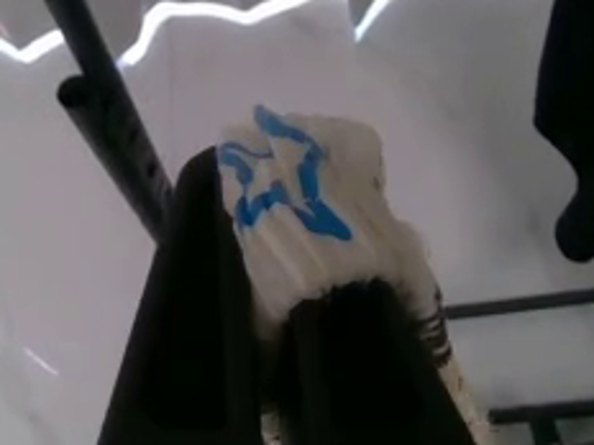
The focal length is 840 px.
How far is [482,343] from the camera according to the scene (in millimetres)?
1140

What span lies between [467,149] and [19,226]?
0.685 meters

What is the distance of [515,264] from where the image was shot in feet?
3.877

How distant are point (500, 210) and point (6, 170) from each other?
2.480 ft

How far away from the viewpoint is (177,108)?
132.3 cm

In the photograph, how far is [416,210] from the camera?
1.219m

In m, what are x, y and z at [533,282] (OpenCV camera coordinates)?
(0.309, 0.079, 1.170)

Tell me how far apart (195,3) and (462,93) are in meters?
0.449

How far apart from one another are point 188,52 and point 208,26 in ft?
0.189

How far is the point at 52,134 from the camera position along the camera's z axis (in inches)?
51.89

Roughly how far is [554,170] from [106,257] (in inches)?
25.74

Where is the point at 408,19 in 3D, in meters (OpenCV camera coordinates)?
(0.171, -0.322, 1.342)

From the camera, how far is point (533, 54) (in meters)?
1.297

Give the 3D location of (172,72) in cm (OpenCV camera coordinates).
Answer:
(-20.6, -24.6, 134.8)

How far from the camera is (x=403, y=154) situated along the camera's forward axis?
125.5 cm

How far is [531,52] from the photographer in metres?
1.299

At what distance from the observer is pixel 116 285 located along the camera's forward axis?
1211 millimetres
